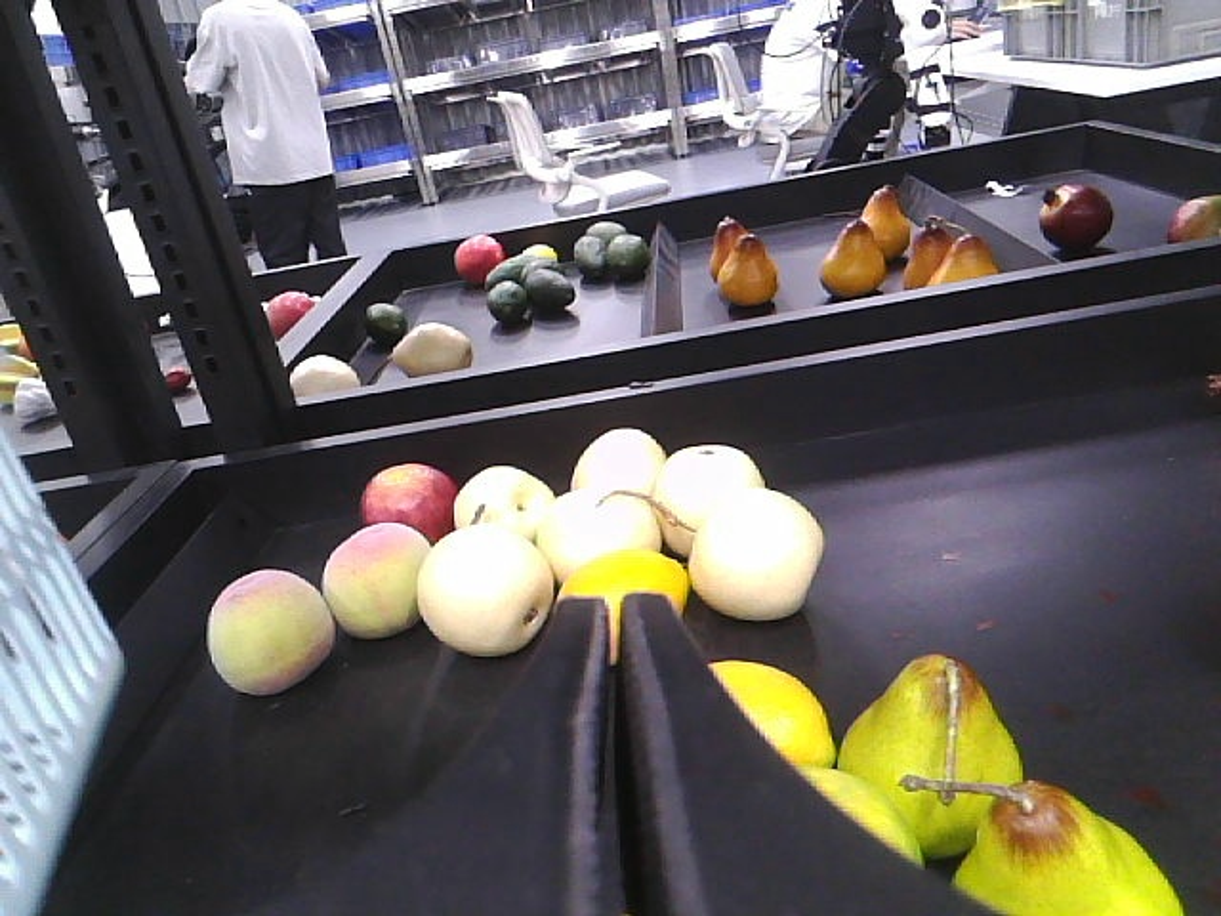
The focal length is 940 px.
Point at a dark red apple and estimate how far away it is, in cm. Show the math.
Pixel: (477, 252)
Opposite edges: (460, 276), (494, 237)
Size in pixels = sqrt((494 - 460)^2 + (276 - 237)^2) = 52 px
Actual size ≈ 8.4 cm
Distance = focal length * actual size / size in pixels = 940 * 8.4 / 52 = 151.8 cm
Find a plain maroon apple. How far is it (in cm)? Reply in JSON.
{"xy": [1075, 214], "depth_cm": 109.4}
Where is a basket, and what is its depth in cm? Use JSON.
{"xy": [62, 663], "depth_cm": 43.1}
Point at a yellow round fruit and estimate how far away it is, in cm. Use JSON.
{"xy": [783, 707], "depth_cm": 43.9}
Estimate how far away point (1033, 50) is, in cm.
238.4
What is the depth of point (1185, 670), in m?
0.488
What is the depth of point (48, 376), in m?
0.838
